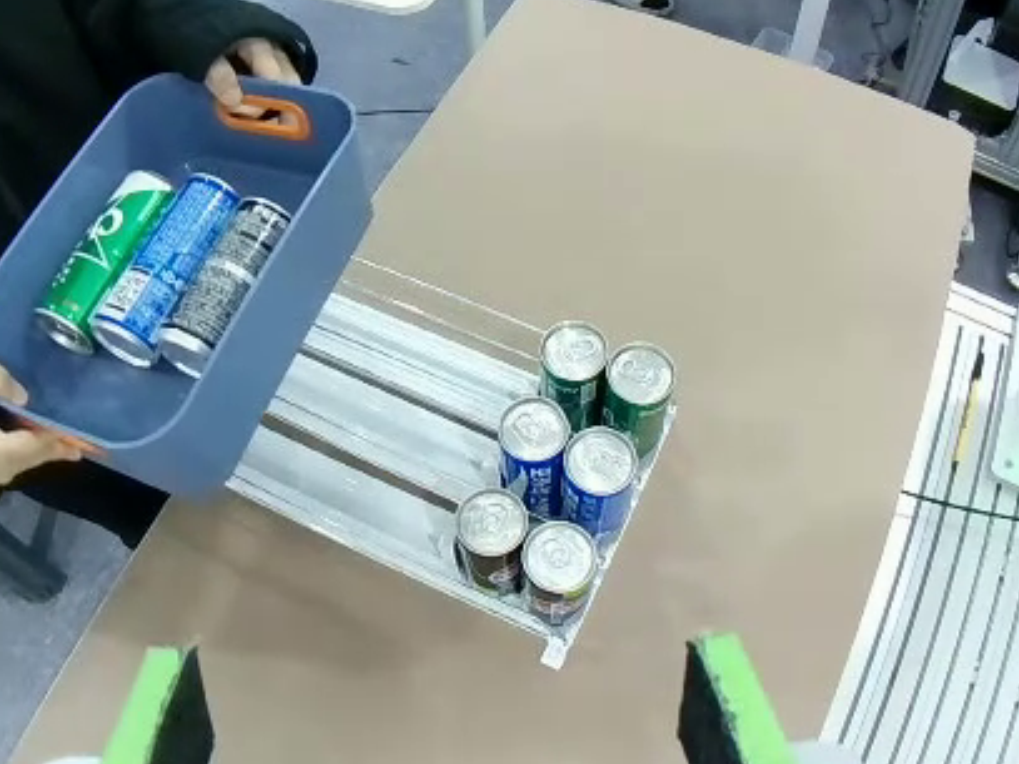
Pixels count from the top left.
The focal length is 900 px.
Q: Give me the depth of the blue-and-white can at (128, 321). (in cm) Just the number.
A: 57.1
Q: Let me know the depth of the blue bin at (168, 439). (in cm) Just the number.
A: 51.3
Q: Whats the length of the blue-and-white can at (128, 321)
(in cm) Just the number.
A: 14.3
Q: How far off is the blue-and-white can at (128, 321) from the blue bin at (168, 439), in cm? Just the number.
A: 10.5
